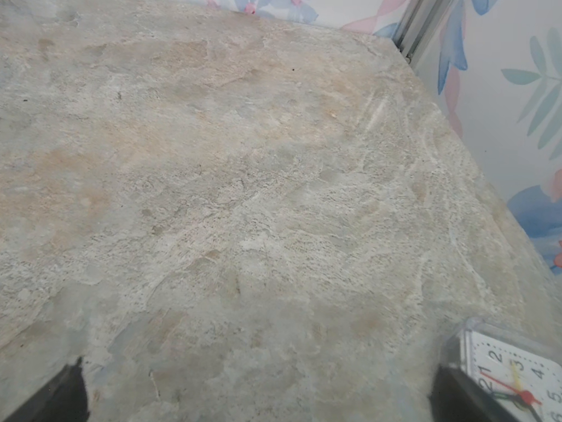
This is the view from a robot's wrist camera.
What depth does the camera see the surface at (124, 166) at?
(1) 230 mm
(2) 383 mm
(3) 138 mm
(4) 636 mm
(1) 230 mm
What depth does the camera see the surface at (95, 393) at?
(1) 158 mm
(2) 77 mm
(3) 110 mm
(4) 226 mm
(1) 158 mm
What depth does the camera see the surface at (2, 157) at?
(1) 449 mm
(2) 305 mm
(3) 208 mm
(3) 208 mm
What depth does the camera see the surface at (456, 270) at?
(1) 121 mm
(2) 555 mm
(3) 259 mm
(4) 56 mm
(3) 259 mm
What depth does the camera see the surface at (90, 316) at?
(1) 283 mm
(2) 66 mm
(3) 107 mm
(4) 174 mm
(4) 174 mm
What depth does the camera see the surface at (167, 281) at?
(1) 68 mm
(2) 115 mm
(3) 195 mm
(3) 195 mm
